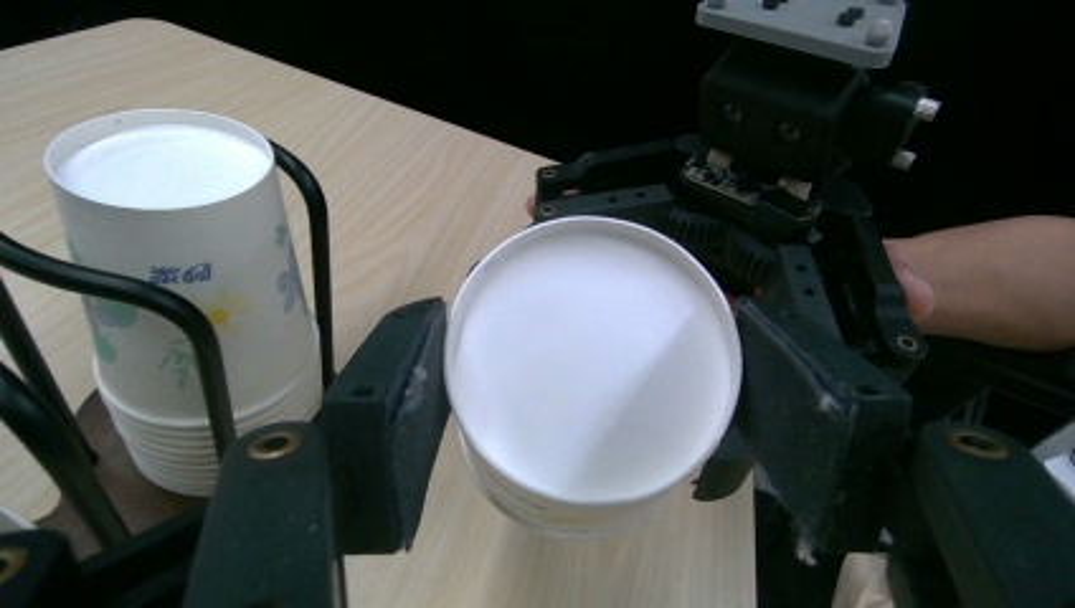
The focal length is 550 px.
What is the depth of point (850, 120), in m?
0.163
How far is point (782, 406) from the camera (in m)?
0.084
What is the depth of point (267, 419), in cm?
19.7
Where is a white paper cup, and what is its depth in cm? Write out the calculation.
Position in the image: (594, 361)
Edge pixels: (447, 377), (739, 377)
Size in pixels = 739 − 447 = 292 px
True size ≈ 4.8 cm
Distance = focal length × true size ÷ size in pixels = 550 × 4.8 ÷ 292 = 9.0 cm
